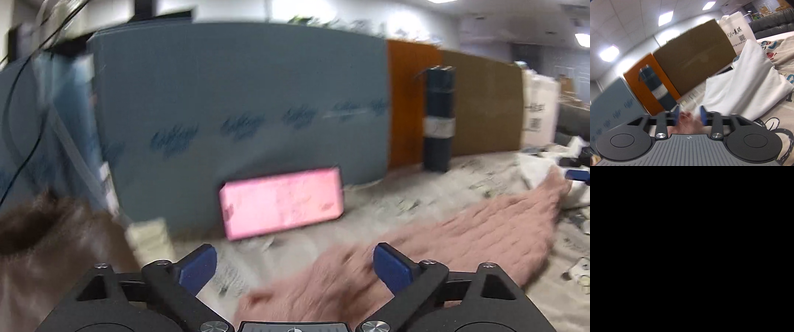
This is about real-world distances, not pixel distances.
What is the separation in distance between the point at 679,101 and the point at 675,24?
14.439 feet

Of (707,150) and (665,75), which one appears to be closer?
(707,150)

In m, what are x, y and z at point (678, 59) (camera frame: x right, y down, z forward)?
(-0.055, -0.133, 0.474)

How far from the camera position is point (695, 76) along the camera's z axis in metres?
0.503

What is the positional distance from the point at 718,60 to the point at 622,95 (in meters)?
0.538

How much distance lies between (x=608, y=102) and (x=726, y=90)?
51.4 cm

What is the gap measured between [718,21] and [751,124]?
0.643 m

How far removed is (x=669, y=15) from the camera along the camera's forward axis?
2.700m

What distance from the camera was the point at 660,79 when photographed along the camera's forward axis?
0.454 metres

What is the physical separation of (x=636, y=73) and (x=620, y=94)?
0.137 meters

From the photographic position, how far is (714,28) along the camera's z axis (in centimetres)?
47.4

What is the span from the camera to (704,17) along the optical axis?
4006 mm

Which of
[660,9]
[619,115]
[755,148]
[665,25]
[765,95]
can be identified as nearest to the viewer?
[755,148]

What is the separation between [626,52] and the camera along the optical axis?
10.523 ft

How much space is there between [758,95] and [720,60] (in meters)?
0.409

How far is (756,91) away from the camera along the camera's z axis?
14.8cm

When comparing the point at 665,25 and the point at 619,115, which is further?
the point at 665,25

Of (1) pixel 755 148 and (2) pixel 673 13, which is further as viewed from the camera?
(2) pixel 673 13

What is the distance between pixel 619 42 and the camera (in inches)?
88.60

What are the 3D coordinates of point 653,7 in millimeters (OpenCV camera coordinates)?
(-955, -2122, 1836)

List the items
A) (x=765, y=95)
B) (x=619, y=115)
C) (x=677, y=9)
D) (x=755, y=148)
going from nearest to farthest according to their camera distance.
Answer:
(x=755, y=148) → (x=765, y=95) → (x=619, y=115) → (x=677, y=9)

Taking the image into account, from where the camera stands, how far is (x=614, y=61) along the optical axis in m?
2.995

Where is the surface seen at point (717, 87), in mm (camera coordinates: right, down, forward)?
(80, 5, 264)
